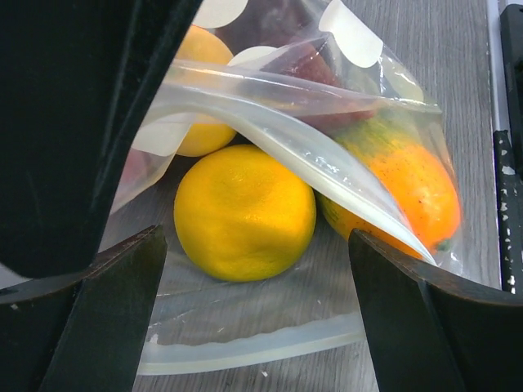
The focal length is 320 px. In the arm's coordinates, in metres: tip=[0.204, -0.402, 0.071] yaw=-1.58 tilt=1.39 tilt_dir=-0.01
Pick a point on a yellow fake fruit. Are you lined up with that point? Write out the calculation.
Yellow fake fruit: pixel (246, 212)
Where the gripper would land if lowered vertically: (256, 233)
Gap right in the image ≈ -0.005 m
Gap up in the image ≈ 0.007 m
Image right, in the arm's axes = (cos(yaw), sin(yaw)) = (cos(-1.58), sin(-1.58)) = (-0.009, -1.000)
Image up, in the arm's axes = (-sin(yaw), cos(yaw)) = (1.000, -0.009)
Move = gap right × image right + gap up × image up = -0.005 × (-0.009, -1.000) + 0.007 × (1.000, -0.009) = (0.007, 0.005) m
Goal = tip + move = (0.204, -0.402) + (0.007, 0.005) = (0.211, -0.397) m
Distance to move = √(0.007² + 0.005²) = 0.009 m
Lined up (within 0.02 m)? 0.009 < 0.02, so yes
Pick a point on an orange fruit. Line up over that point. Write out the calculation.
Orange fruit: pixel (416, 184)
Where the gripper would land if lowered vertically: (256, 233)
Gap right in the image ≈ 0.073 m
Gap up in the image ≈ 0.019 m
Image right, in the arm's axes = (cos(yaw), sin(yaw)) = (cos(-1.58), sin(-1.58)) = (-0.009, -1.000)
Image up, in the arm's axes = (-sin(yaw), cos(yaw)) = (1.000, -0.009)
Move = gap right × image right + gap up × image up = 0.073 × (-0.009, -1.000) + 0.019 × (1.000, -0.009) = (0.018, -0.073) m
Goal = tip + move = (0.204, -0.402) + (0.018, -0.073) = (0.222, -0.475) m
Distance to move = √(0.018² + (-0.073)²) = 0.075 m
Lined up already (within 0.02 m)? 0.075 ≥ 0.02, so no
